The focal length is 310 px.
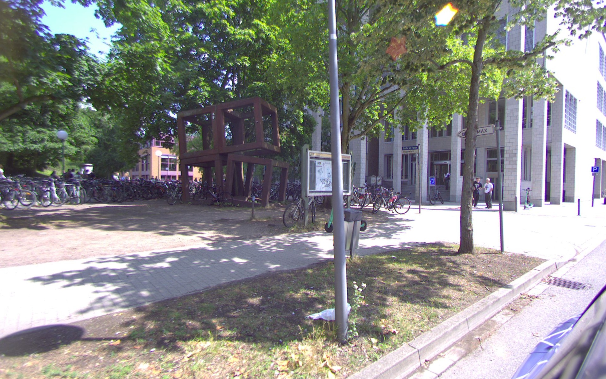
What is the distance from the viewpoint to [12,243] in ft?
19.3

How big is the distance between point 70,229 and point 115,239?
167 centimetres

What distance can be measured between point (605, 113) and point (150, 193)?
5009 cm

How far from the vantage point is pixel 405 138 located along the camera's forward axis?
1376 inches

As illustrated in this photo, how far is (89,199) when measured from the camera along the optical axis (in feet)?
55.8

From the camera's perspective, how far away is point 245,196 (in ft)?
52.5

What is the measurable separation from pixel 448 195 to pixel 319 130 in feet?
41.3

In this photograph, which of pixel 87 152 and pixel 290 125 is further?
pixel 87 152

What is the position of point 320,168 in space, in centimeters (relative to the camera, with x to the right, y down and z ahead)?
(62, -48, 913)

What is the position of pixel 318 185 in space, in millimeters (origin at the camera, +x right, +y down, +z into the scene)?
(561, -5, 9092)

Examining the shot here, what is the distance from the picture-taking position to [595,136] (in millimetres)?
32873

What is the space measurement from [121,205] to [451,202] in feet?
65.1

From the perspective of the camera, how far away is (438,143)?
1246 inches

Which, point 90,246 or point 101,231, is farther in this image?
point 101,231

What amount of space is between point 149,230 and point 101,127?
141ft

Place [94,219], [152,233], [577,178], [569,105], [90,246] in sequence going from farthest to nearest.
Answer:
[577,178] → [569,105] → [94,219] → [152,233] → [90,246]

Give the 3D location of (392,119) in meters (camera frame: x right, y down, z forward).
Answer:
(4.62, -3.14, 15.46)

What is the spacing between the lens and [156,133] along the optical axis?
59.3 ft

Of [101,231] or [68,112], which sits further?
[68,112]

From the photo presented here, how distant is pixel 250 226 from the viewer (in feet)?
28.5

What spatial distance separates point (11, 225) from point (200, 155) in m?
8.10

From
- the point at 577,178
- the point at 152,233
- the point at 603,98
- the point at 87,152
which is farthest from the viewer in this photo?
the point at 87,152

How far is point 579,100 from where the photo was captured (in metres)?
27.5
